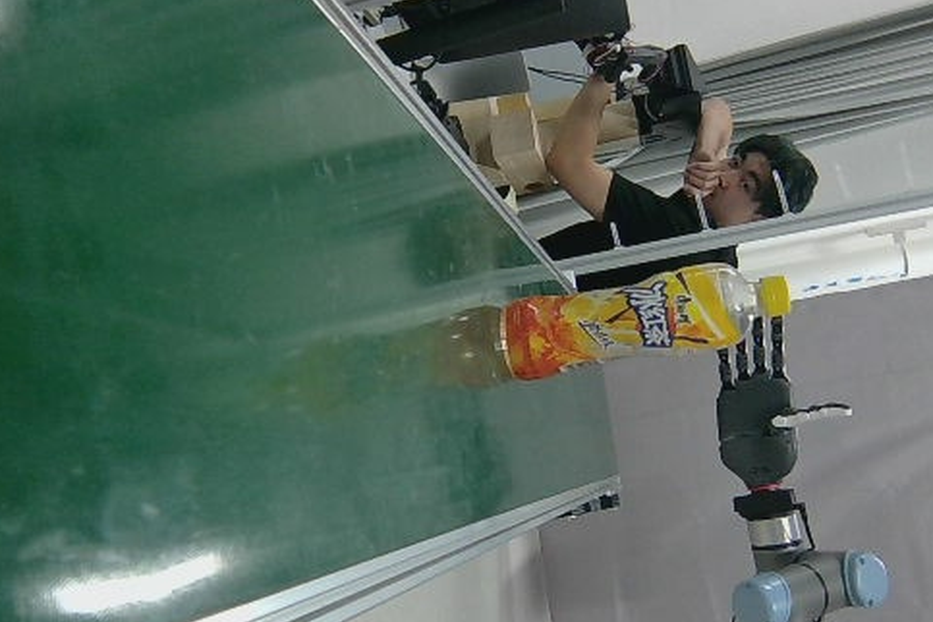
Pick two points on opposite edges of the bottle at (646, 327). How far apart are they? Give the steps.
Real span: about 5.7 cm
Edges: (639, 284), (651, 353)
Span in pixels = sqrt((651 - 639)^2 + (353 - 284)^2) = 70 px
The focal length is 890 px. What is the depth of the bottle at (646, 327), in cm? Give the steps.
Distance from the camera = focal length * real span / span in pixels = 890 * 5.7 / 70 = 72.5 cm
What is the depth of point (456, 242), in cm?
60.2
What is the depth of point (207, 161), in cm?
27.8
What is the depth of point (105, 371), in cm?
21.2
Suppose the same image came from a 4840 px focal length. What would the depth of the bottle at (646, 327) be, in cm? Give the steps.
Distance from the camera = focal length * real span / span in pixels = 4840 * 5.7 / 70 = 394.1 cm
